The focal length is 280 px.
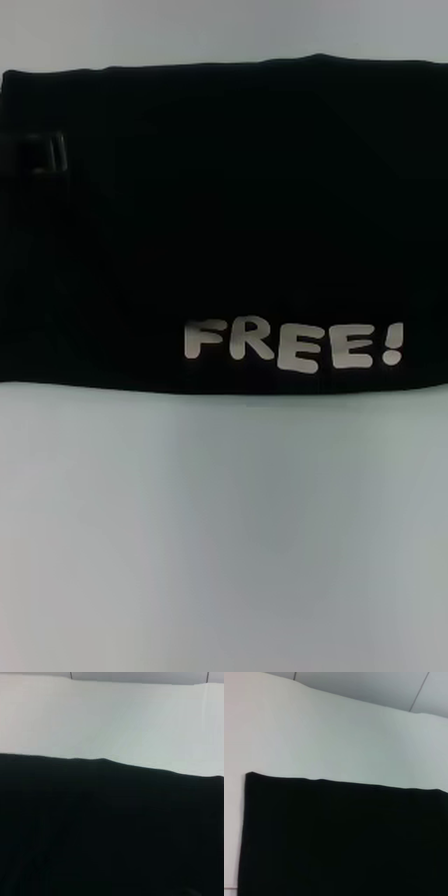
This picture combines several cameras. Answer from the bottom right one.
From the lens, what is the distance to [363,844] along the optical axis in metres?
0.365

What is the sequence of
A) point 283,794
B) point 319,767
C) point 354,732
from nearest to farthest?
point 283,794 → point 319,767 → point 354,732

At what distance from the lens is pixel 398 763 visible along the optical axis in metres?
0.556

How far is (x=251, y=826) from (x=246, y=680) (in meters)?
0.431

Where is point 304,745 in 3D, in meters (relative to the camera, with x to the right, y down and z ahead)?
(-0.056, -0.069, 0.508)

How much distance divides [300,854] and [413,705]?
0.678 meters

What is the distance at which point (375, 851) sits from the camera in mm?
363

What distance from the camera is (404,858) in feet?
1.206

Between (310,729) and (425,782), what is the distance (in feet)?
0.792

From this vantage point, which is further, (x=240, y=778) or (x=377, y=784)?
(x=377, y=784)

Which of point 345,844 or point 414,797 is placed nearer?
point 345,844

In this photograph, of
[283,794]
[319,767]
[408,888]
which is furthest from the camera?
[319,767]

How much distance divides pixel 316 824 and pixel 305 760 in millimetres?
143

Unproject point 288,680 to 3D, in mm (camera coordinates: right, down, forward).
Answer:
(-120, -261, 721)

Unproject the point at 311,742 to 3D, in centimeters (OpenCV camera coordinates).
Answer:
(-4.5, -7.7, 52.4)

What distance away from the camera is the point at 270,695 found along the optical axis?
622 millimetres

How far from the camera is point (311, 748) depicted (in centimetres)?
50.8

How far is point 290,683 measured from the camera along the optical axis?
70.2 centimetres

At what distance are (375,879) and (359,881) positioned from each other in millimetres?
21

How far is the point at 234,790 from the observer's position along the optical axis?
1.228 feet

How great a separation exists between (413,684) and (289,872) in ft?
2.279

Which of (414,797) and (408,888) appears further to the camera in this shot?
(414,797)

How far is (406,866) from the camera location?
36.0 centimetres
